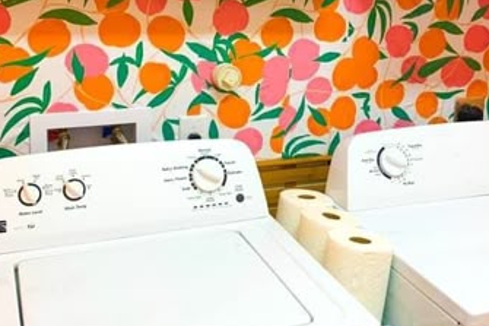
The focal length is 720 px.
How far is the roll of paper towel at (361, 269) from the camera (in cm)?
151.8
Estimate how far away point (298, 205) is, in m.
1.790
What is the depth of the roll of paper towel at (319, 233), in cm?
165.9
